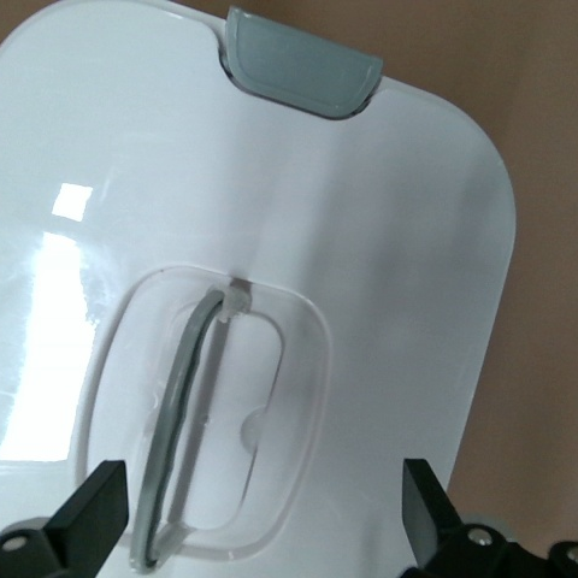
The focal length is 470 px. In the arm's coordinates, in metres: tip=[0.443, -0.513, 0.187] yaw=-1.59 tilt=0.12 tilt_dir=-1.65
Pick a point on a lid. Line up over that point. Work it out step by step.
Lid: pixel (388, 240)
Going straight down, the gripper lands at: (257, 404)
Offset right in the image ≈ 0.068 m
Offset up in the image ≈ 0.080 m
Image right, in the arm's axes = (cos(yaw), sin(yaw)) = (cos(-1.59), sin(-1.59)) = (-0.019, -1.000)
Image up, in the arm's axes = (-sin(yaw), cos(yaw)) = (1.000, -0.019)
Move = offset right × image right + offset up × image up = 0.068 × (-0.019, -1.000) + 0.080 × (1.000, -0.019) = (0.079, -0.070) m
Goal = tip + move = (0.443, -0.513) + (0.079, -0.070) = (0.522, -0.583) m
Distance to move = √(0.079² + (-0.070)²) = 0.106 m
Lined up before the move (within 0.02 m)? 0.106 ≥ 0.02, so no
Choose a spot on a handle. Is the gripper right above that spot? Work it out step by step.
Handle: pixel (176, 420)
Going straight down, the gripper lands at: (257, 404)
Offset right in the image ≈ -0.037 m
Offset up in the image ≈ 0.003 m
Image right, in the arm's axes = (cos(yaw), sin(yaw)) = (cos(-1.59), sin(-1.59)) = (-0.019, -1.000)
Image up, in the arm's axes = (-sin(yaw), cos(yaw)) = (1.000, -0.019)
Move = offset right × image right + offset up × image up = -0.037 × (-0.019, -1.000) + 0.003 × (1.000, -0.019) = (0.004, 0.037) m
Goal = tip + move = (0.443, -0.513) + (0.004, 0.037) = (0.447, -0.476) m
Distance to move = √(0.004² + 0.037²) = 0.037 m
Lined up (within 0.02 m)? 0.037 ≥ 0.02, so no
